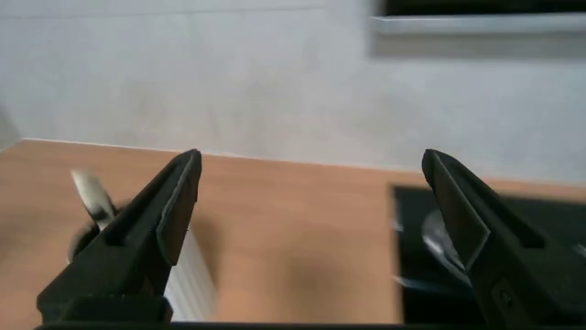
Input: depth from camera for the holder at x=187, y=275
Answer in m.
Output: about 0.405 metres
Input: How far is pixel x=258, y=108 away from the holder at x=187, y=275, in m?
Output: about 0.499 metres
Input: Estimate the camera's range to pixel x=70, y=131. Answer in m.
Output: about 1.022 metres
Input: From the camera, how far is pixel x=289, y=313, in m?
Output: about 0.491 metres
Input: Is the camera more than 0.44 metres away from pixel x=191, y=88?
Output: yes
